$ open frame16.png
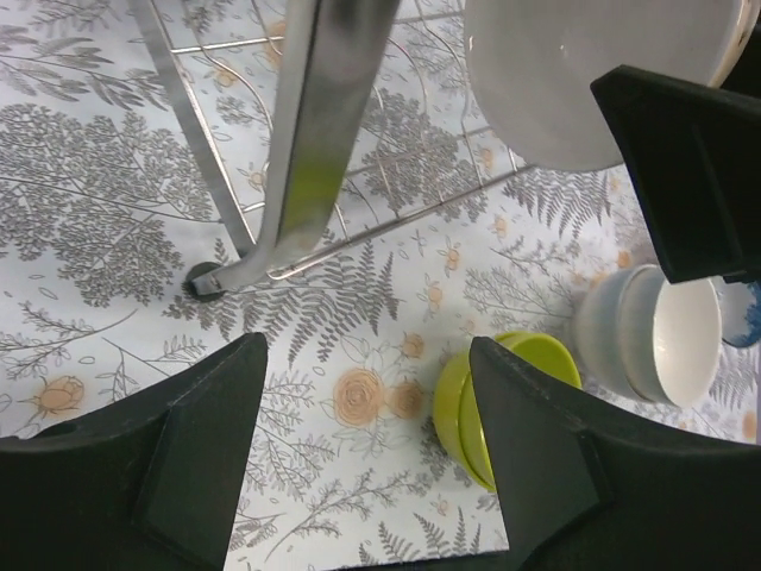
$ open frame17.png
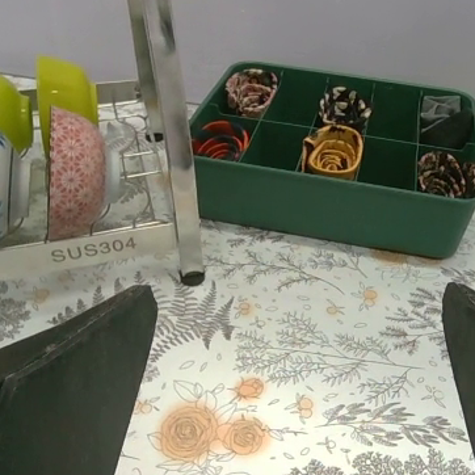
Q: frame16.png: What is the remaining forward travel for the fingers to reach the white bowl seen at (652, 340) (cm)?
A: 11.0 cm
